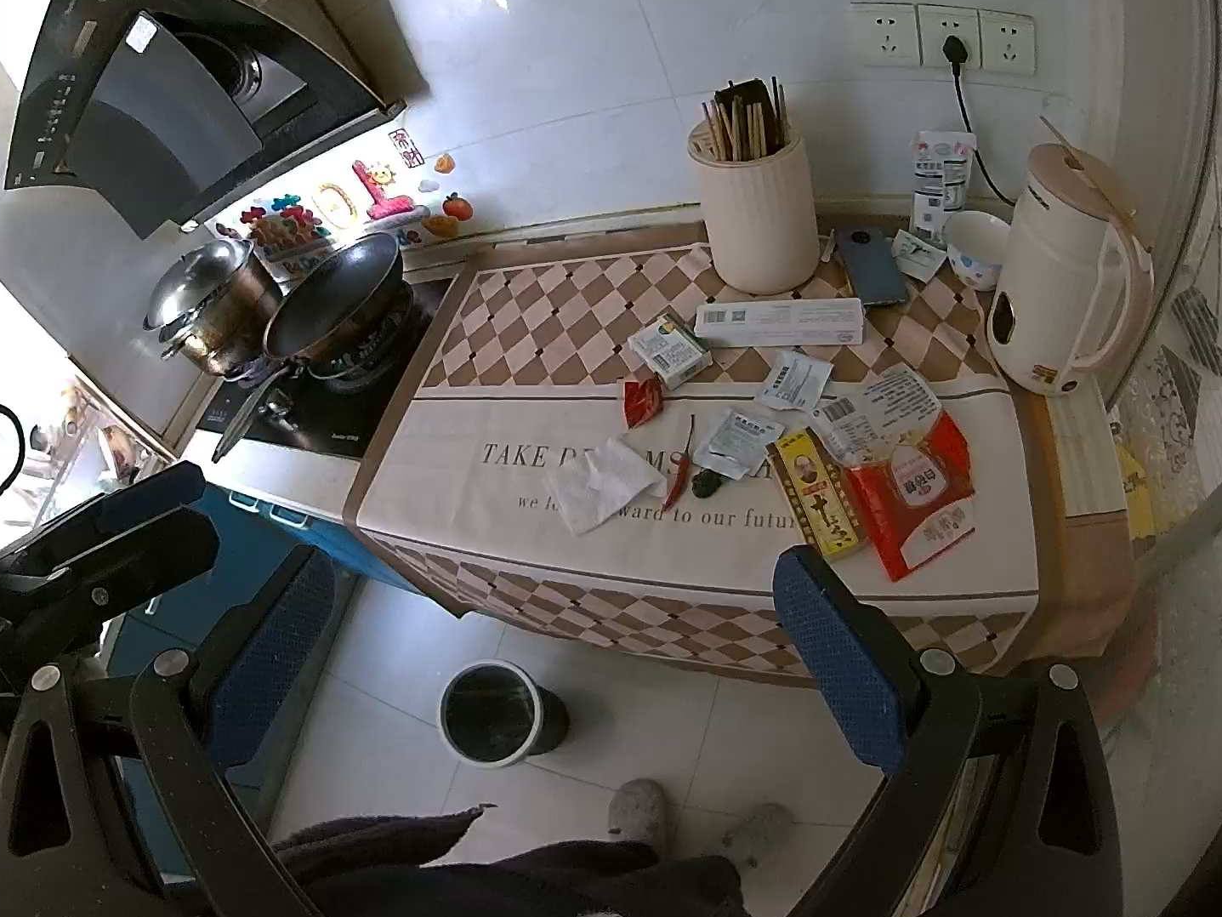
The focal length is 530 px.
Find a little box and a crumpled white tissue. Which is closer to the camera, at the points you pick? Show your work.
Little box: at (670, 350), depth ≈ 68.8 cm
Crumpled white tissue: at (608, 483), depth ≈ 61.6 cm
Compare the depths: 61.6 < 68.8
Answer: crumpled white tissue
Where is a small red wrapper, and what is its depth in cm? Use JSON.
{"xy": [642, 400], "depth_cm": 66.4}
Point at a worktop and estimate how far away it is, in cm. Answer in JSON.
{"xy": [746, 589], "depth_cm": 49.6}
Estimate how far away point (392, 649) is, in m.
1.413
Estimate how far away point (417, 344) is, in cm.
91.2
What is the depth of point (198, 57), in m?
0.550
